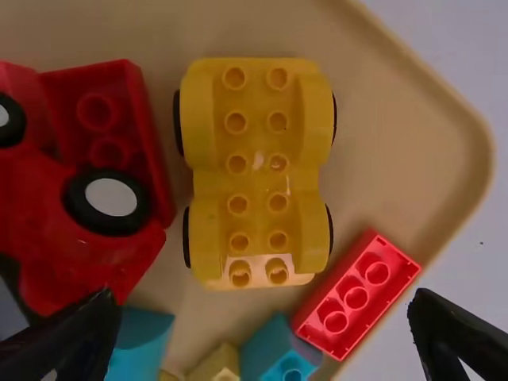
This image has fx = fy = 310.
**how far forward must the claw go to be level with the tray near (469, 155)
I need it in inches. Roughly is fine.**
3 inches from the fingertips.

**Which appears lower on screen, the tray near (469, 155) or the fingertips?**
In the camera image, the fingertips appear lower than the tray near (469, 155).

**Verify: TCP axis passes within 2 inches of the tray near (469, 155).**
Nope

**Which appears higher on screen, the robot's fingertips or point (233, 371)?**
The robot's fingertips are higher in the image.

